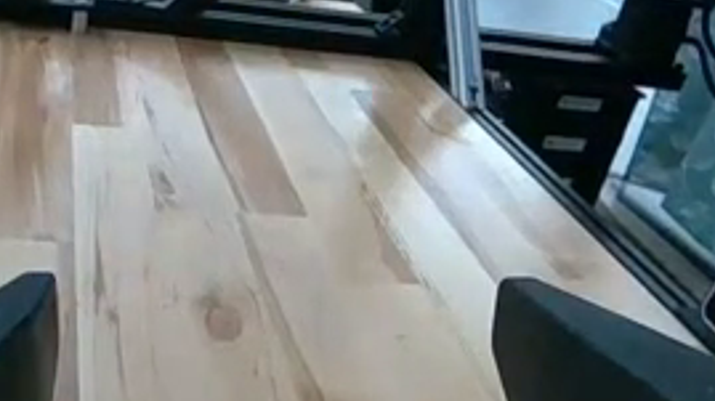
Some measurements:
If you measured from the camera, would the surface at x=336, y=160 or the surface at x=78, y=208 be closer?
The surface at x=78, y=208.
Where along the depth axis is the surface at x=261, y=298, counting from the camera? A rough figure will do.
42 cm.
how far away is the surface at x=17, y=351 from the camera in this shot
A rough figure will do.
8 cm.
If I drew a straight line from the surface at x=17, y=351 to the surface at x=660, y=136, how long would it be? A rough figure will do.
309 cm.
